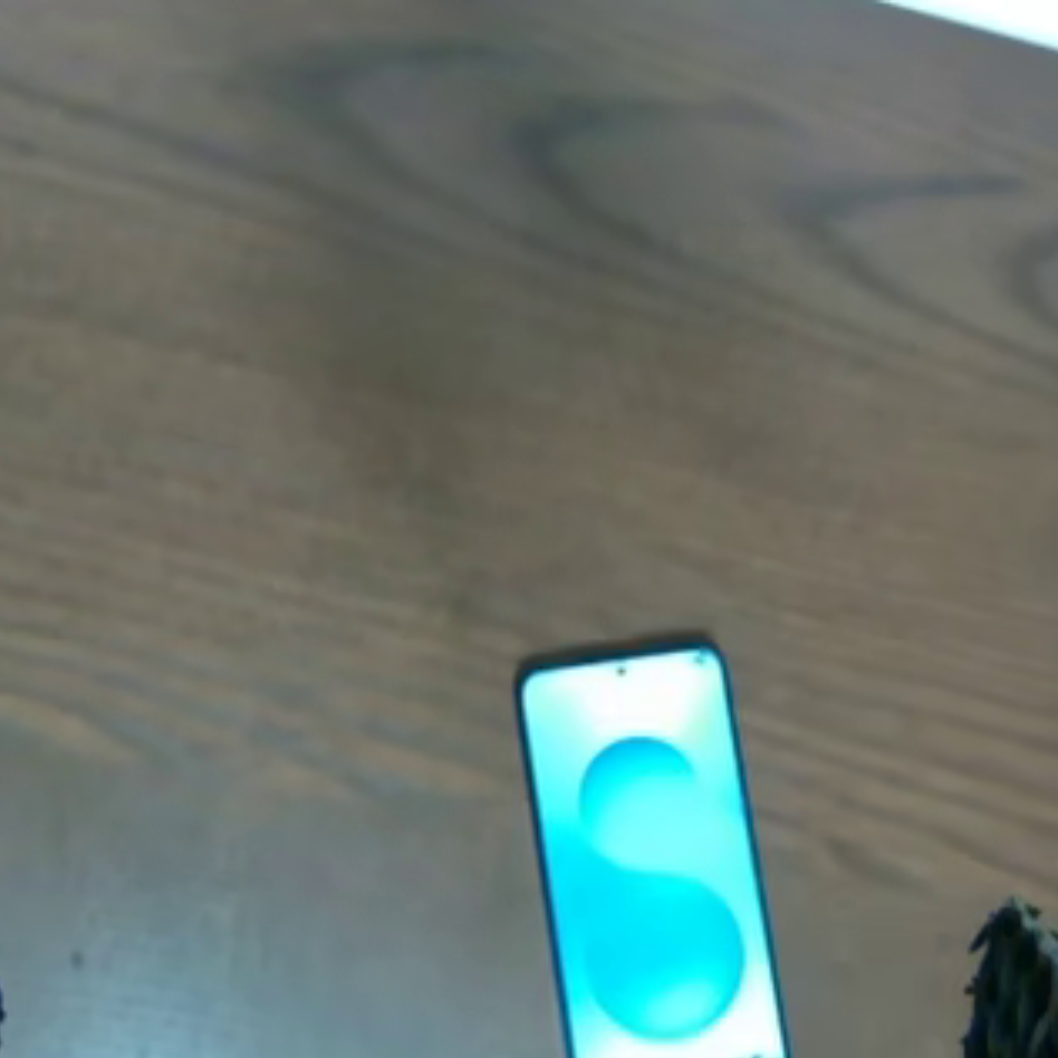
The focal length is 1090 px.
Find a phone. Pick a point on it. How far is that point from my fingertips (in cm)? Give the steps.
Where the fingertips would meet: pixel (481, 989), depth: about 9.5 cm
Phone: pixel (624, 704), depth: about 37.5 cm
Forward = object depth - fingertip depth = 37.5 - 9.5 = 28.0 cm
Right of the fingertips: about 4.6 cm
Down from the fingertips: about 0.1 cm
Straight-line distance = sqrt(forward^2 + right^2 + down^2) = sqrt(28.0^2 + 4.6^2 + 0.1^2) = 28.4 cm
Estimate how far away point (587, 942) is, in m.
0.360
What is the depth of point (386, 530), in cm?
37.9
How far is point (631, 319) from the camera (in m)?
0.405
